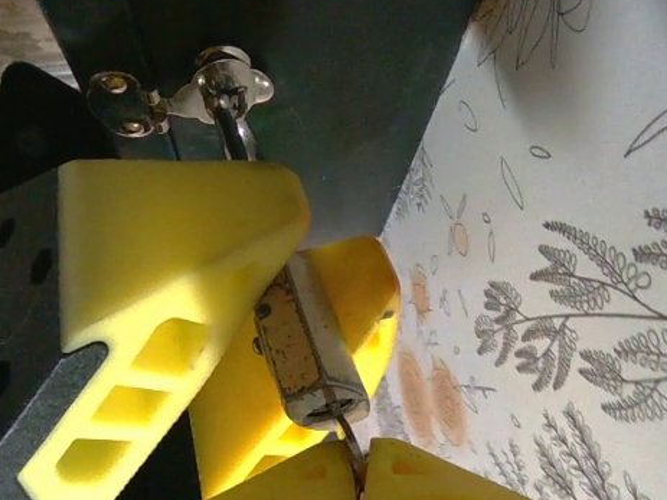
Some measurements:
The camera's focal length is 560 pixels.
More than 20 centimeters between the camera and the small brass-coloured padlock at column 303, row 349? no
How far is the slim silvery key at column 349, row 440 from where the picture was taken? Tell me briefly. The depth is 8.7 centimeters.
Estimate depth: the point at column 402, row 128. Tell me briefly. It's 16.3 centimeters away.
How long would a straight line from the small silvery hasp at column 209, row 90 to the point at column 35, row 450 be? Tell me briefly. It comes to 7.1 centimeters.
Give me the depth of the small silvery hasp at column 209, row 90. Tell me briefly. The camera is 11.3 centimeters from the small silvery hasp at column 209, row 90.
